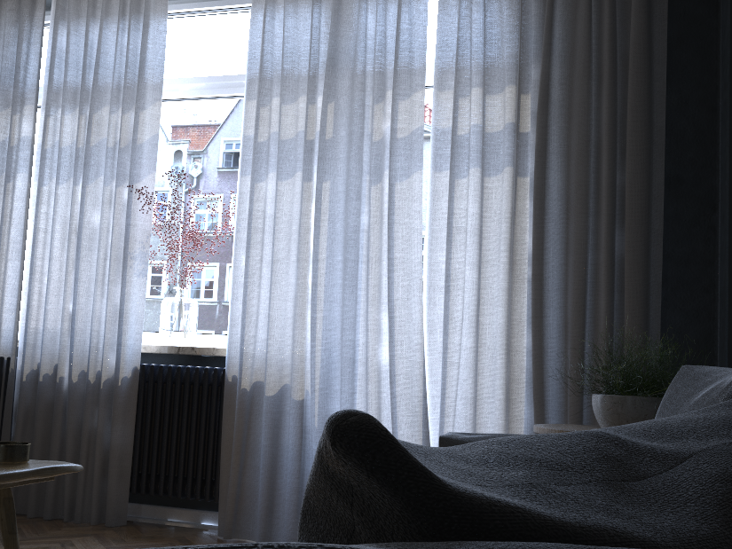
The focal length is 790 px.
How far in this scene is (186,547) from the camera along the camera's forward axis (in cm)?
24

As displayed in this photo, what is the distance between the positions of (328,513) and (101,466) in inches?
134

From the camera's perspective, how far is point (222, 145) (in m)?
4.10

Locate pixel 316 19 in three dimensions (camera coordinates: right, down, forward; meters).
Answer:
(-0.22, -1.14, 3.58)

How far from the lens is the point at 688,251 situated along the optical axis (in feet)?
10.6

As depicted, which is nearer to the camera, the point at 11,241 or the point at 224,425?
the point at 224,425

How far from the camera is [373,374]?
10.6 feet

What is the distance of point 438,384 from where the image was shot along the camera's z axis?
325cm

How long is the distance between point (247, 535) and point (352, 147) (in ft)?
5.72

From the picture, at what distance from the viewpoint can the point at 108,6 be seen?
154 inches

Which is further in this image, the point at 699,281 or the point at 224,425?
the point at 224,425

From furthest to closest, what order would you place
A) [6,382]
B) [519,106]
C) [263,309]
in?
[6,382], [263,309], [519,106]

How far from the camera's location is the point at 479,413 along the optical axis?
3.15 metres

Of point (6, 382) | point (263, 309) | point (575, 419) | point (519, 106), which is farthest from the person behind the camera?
point (6, 382)

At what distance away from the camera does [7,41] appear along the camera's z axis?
160 inches

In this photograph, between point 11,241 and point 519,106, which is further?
point 11,241

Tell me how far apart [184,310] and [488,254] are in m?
1.50

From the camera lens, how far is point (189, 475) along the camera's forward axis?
3.49 meters

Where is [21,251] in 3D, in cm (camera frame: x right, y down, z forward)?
(-170, -11, 388)

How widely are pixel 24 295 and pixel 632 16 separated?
302 centimetres

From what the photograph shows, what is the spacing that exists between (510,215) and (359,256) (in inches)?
25.9

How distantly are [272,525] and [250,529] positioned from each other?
113 mm

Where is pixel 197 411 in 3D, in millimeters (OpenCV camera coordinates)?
(-765, 620, 3540)
